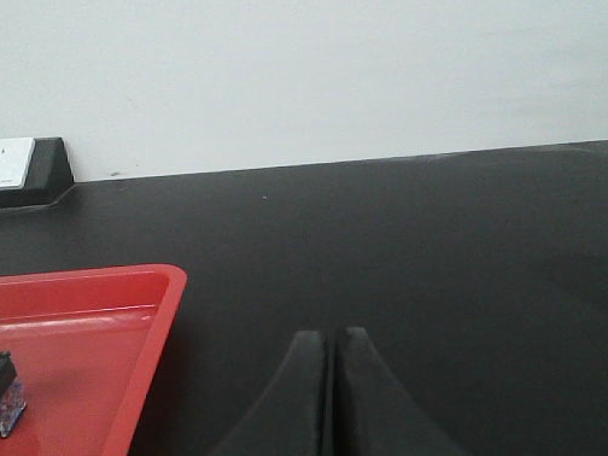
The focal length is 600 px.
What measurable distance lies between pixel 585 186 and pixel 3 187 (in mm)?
721

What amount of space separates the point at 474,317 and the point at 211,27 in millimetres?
537

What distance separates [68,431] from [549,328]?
340mm

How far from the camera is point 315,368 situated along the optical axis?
9.9cm

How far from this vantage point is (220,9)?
0.79 metres

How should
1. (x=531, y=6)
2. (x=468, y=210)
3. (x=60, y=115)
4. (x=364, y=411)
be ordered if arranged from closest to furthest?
(x=364, y=411)
(x=468, y=210)
(x=531, y=6)
(x=60, y=115)

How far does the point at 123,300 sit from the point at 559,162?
1.889 feet

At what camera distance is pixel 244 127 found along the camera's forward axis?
0.85 m

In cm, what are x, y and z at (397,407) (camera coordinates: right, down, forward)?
(1.4, 2.6, 8.6)

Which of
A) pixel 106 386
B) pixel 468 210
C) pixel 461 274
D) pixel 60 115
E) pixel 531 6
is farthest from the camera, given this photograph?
pixel 60 115

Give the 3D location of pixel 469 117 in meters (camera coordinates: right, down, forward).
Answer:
(0.237, -0.158, 0.846)

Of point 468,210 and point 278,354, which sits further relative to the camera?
point 468,210

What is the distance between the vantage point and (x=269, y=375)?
0.42 metres

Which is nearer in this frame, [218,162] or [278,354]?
[278,354]

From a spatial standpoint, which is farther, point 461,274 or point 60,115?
point 60,115

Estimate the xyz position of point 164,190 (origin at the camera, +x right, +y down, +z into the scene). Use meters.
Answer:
(-0.186, -0.051, 0.811)

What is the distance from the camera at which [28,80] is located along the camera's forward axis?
82.4 cm

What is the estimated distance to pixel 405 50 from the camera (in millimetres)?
809

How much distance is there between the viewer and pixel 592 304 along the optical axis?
467 millimetres

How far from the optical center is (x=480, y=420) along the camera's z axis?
0.36 metres

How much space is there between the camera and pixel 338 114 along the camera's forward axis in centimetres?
84.3

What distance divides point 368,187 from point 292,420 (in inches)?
26.79

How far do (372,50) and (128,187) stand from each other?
15.05 inches
